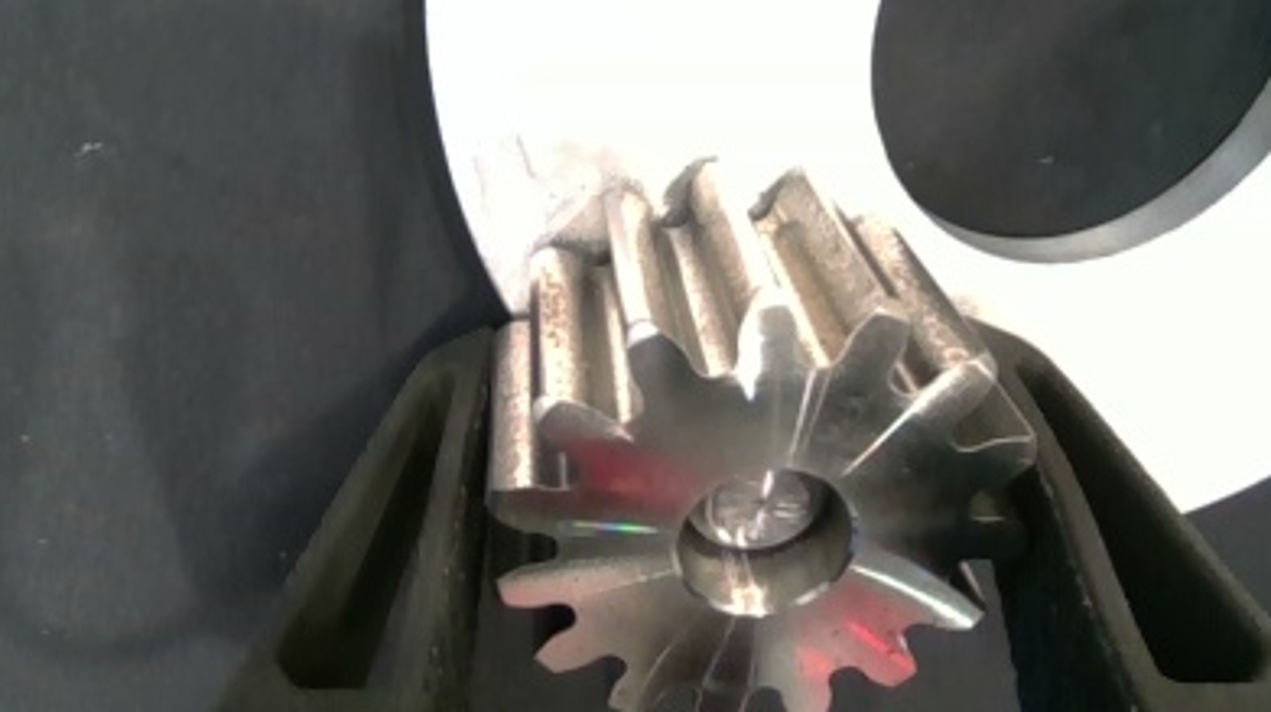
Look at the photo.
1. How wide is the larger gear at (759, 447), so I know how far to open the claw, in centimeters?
Roughly 4.8 cm.
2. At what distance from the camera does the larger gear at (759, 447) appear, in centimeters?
Somewhere near 9.2 cm.
